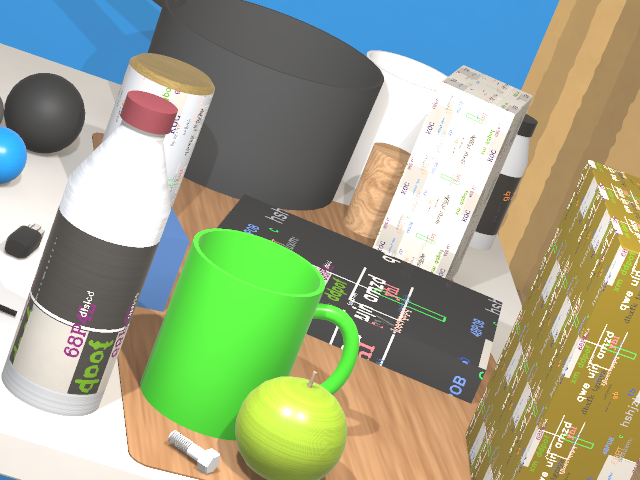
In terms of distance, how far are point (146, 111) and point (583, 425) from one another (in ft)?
1.019

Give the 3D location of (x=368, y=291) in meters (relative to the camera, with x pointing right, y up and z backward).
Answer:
(0.036, -0.038, -1.339)

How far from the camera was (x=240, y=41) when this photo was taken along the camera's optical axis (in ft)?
5.418

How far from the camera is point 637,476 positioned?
11.527 ft

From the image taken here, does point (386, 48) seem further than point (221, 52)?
Yes

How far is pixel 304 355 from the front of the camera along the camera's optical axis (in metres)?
1.262

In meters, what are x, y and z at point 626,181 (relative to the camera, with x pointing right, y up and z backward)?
(0.195, 0.037, -1.153)

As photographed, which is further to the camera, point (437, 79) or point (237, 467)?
point (437, 79)

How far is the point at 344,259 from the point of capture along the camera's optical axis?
4.536 feet

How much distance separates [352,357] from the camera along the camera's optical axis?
1125 millimetres

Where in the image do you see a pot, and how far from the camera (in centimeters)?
(267,108), 147.4 centimeters

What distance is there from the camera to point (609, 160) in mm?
4092

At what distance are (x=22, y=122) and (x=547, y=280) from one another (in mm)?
460

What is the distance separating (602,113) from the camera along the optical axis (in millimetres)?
4100

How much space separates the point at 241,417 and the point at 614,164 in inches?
122.69

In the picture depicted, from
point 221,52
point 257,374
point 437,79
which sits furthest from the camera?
point 437,79

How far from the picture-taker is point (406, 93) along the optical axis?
1.601 metres

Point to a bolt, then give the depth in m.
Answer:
(196, 452), 1.057 m

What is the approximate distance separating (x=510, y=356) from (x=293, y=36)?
551 mm
